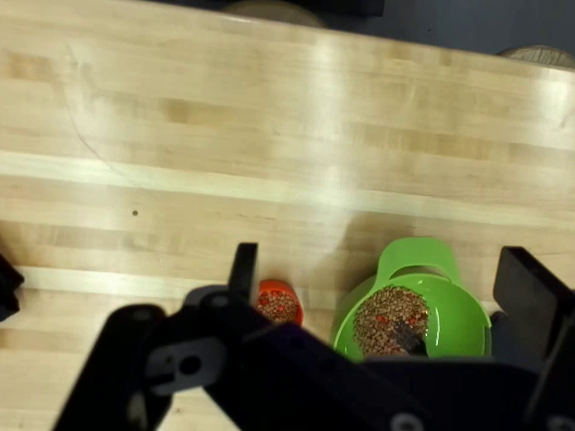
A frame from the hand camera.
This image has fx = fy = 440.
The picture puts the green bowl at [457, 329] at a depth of 54 cm.
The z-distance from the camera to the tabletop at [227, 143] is 51 cm.
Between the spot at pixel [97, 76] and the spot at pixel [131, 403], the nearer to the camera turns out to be the spot at pixel [131, 403].
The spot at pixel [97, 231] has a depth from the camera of 51 cm.
